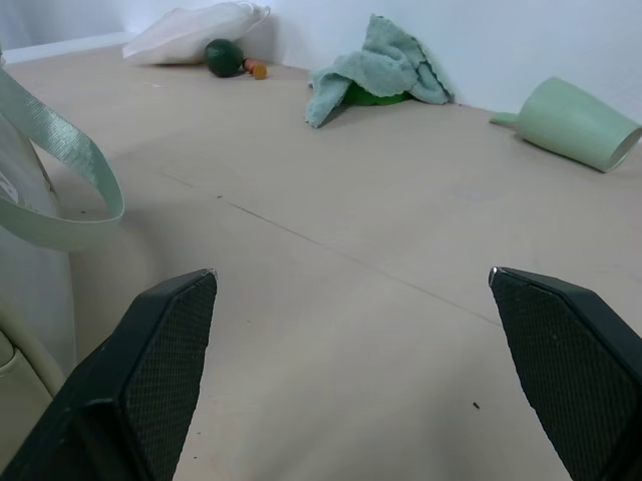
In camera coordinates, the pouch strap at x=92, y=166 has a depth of 8.9 in.
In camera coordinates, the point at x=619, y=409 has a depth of 2.4 in.
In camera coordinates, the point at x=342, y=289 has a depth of 9.7 in.
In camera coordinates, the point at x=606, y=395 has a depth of 2.5 in.
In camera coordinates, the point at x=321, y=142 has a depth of 16.8 in.
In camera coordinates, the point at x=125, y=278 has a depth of 9.8 in.
